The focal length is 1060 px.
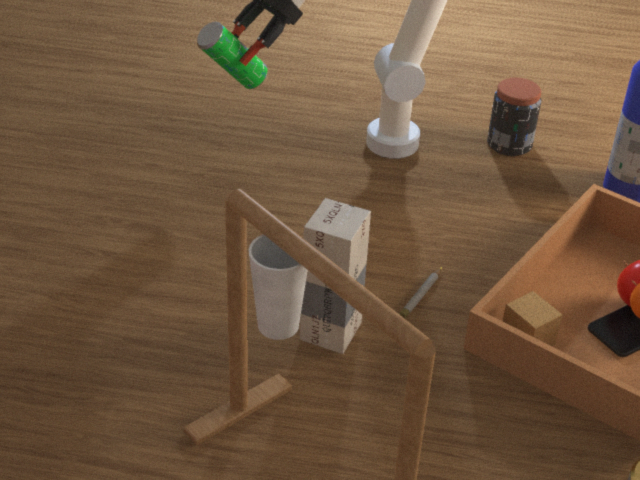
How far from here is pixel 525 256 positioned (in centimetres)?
160.1

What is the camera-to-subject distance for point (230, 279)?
127.6 centimetres

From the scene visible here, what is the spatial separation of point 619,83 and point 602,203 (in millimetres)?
508

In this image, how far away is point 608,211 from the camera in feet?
5.743

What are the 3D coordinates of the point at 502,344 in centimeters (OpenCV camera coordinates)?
(25.8, 14.8, 149.4)

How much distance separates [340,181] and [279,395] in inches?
20.53

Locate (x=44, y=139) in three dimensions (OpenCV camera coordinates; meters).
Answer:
(-0.502, -0.183, 1.928)

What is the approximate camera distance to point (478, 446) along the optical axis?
1.406 m

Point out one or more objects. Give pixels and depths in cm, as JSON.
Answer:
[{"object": "can", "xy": [231, 55], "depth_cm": 174.3}]

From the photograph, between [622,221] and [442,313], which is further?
[622,221]

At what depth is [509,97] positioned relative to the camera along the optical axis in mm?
1869

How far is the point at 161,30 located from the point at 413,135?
2.187ft

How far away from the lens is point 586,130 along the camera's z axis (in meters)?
2.020

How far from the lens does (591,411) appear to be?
145.2cm

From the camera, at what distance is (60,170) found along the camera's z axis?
185.5 centimetres

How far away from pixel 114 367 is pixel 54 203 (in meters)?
0.407

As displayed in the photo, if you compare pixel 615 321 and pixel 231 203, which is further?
pixel 615 321

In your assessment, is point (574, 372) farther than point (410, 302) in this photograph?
No
